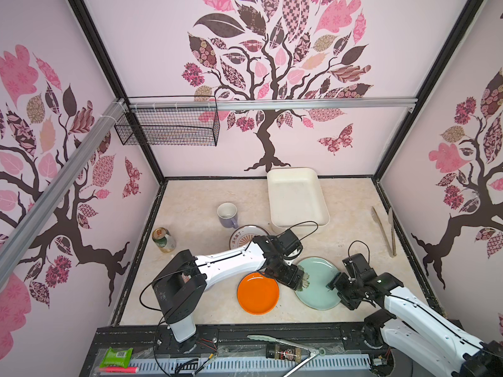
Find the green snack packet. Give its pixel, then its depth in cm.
(113, 356), 70.9 cm
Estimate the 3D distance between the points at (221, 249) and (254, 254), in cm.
44.0
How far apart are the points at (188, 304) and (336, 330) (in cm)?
56.3
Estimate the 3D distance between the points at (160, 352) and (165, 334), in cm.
5.3
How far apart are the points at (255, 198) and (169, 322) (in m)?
0.743
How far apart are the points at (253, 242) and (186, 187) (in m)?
0.728
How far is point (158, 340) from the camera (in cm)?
74.5
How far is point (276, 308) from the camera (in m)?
0.821
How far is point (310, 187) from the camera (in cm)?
119.6
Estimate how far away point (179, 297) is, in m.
0.443
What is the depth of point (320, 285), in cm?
87.2
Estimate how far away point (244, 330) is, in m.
0.785
